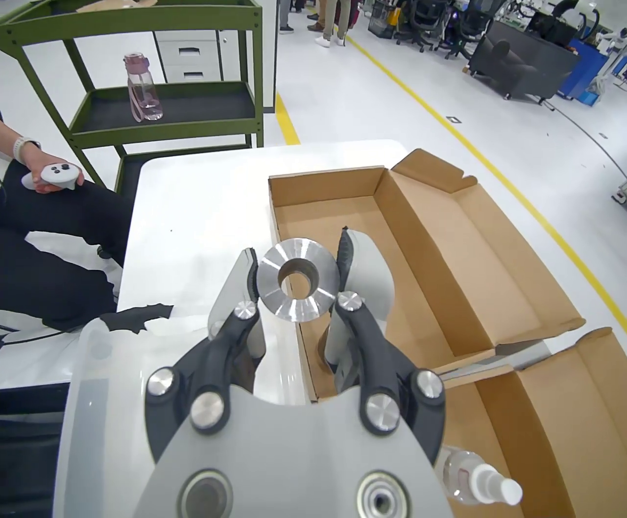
Q1. The spot at (414, 38) or the spot at (360, 94): which one is farther away from the camera?
A1. the spot at (414, 38)

Q2. In three-dimensional space, how far apart are the spot at (527, 284) and the spot at (414, 38)?
A2. about 14.0 ft

Q3. i need the depth for the spot at (318, 73)
A3. about 7.3 ft

Q4. Can you tell how much farther the camera is from the spot at (69, 273) than from the spot at (527, 284)?
A4. about 0.4 ft

Q5. What is the direct line distance between the spot at (318, 73) and the spot at (465, 92)?
A5. about 5.1 ft

